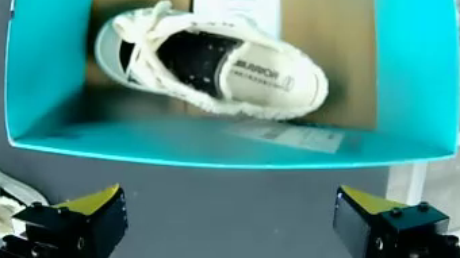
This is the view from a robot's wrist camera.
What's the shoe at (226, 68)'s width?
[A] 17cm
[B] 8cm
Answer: B
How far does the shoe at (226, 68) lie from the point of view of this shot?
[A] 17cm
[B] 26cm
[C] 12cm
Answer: B
